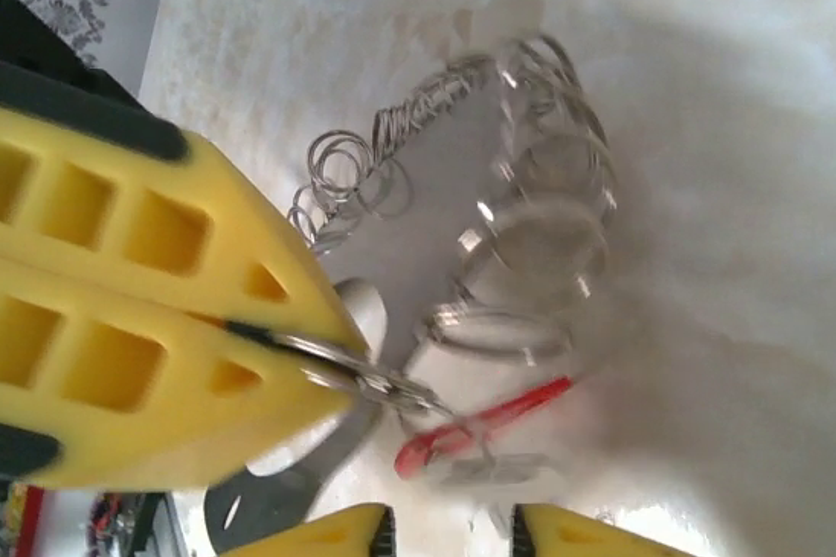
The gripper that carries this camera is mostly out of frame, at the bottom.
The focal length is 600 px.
For the fingertips to be even with the red key located at 484,417, the arm must advance 2.1 in.
To line the gripper up with the red key located at 484,417, it needs to move 0.3 in to the right.
